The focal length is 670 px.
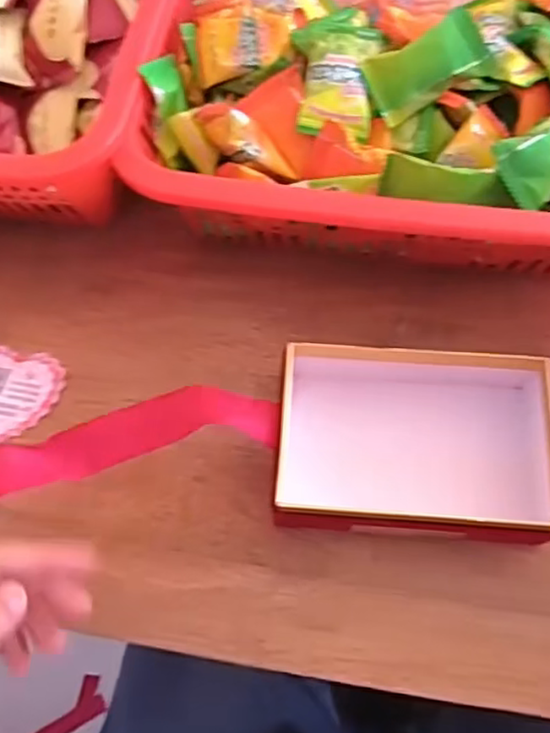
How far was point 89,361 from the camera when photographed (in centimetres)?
40.3

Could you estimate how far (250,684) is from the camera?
0.524m

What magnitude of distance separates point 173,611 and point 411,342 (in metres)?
0.199

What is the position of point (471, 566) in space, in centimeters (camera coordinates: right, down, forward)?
(9.8, 9.9, 34.4)

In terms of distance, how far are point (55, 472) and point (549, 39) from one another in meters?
0.348

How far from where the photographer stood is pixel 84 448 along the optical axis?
0.327 metres

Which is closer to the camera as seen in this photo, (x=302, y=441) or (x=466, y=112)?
(x=466, y=112)

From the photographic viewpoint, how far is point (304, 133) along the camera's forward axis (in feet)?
1.123

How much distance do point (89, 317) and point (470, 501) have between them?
247 millimetres

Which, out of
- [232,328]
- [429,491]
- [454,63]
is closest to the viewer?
[454,63]

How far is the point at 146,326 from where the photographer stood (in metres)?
0.412

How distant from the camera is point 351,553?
0.357 m

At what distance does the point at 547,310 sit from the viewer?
39.5 cm

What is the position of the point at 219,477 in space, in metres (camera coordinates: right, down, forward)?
(-0.030, 0.060, 0.372)

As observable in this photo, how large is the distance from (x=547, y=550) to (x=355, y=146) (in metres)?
0.231

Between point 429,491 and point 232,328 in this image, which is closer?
point 429,491

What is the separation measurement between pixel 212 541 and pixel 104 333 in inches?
5.58

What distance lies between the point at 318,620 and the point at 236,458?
3.60 inches

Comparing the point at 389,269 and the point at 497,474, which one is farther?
the point at 389,269

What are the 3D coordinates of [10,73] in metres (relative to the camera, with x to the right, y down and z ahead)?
(-0.158, -0.175, 0.389)

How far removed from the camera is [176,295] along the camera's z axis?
1.370ft

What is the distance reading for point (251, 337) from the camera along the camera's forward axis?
40.6 centimetres

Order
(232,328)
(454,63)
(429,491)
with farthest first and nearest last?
(232,328) → (429,491) → (454,63)
